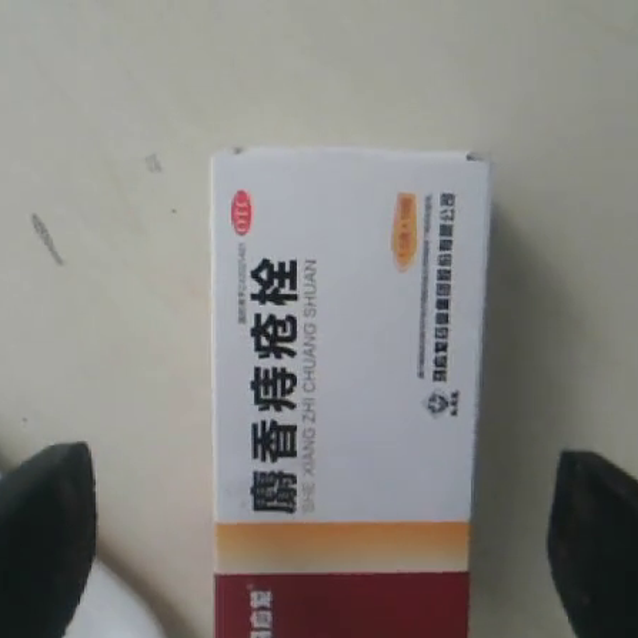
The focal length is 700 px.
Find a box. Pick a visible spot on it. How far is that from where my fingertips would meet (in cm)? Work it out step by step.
Where the fingertips would meet: at (335, 498), depth ~ 12.0 cm
Box: at (348, 253), depth ~ 14.5 cm
Forward = object depth - fingertip depth = 14.5 - 12.0 = 2.5 cm
Right of the fingertips ~ 0.3 cm
Down from the fingertips ~ -4.4 cm
Distance = sqrt(forward**2 + right**2 + down**2) = sqrt(2.5**2 + 0.3**2 + (-4.4)**2) = 5.1 cm
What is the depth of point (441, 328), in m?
0.149
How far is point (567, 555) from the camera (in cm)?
11.3
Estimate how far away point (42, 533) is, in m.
0.095
